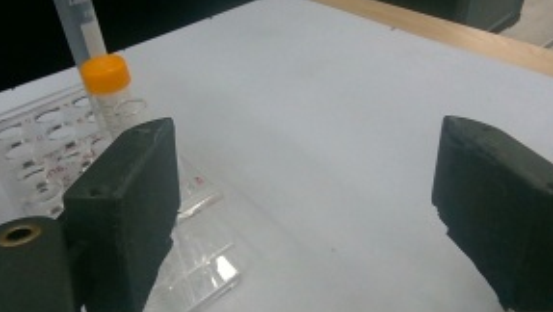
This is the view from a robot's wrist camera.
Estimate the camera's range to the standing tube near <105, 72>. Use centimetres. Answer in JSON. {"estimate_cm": 19.1}
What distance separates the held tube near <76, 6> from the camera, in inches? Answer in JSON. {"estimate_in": 7.7}
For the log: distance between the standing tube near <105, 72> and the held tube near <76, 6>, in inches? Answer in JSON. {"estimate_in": 1.4}
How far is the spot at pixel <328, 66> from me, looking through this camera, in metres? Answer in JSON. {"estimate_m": 0.429}
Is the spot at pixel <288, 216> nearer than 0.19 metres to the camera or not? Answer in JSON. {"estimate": false}
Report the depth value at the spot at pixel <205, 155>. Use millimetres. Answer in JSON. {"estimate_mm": 331}
